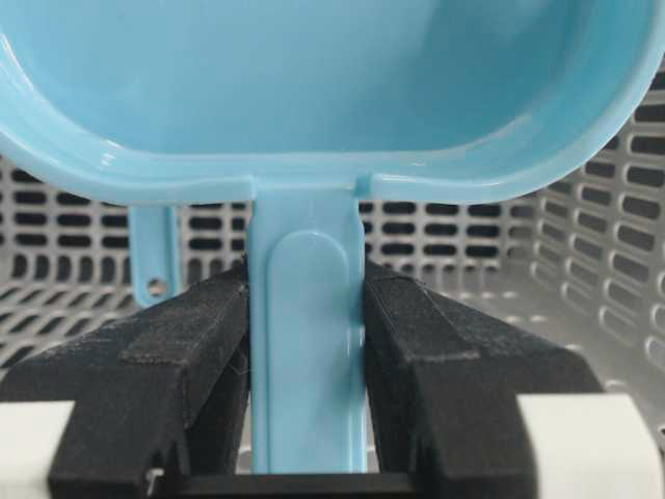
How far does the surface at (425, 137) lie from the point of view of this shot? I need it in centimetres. 17.1 cm
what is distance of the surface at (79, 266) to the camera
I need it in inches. 17.3 in
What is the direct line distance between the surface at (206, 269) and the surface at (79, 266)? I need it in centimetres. 8.4 cm
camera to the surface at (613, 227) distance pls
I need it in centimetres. 35.2 cm
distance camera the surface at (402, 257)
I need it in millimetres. 445 mm
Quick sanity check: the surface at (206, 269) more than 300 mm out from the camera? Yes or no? Yes
